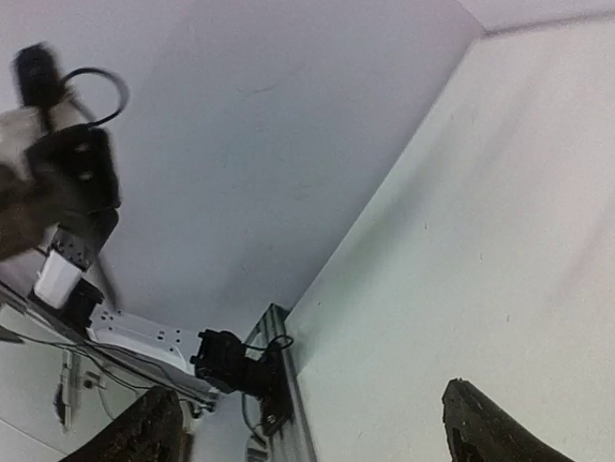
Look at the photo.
The spot at pixel [421, 372] closer than the spot at pixel [199, 292]? (Y/N) Y.
Does the spot at pixel [602, 117] appear closer to the camera than the spot at pixel [248, 373] in this picture? (Y/N) Y.
Would you say the spot at pixel [323, 36] sits under 37 cm away from the camera? (Y/N) N.
If I'm looking through this camera, how far away is the spot at pixel [578, 227]? Measure in cm. Its depth is about 27.9 cm.
From this vantage point, how far off is the spot at pixel [188, 328]? Measure in cm. The depth is 76.9 cm.
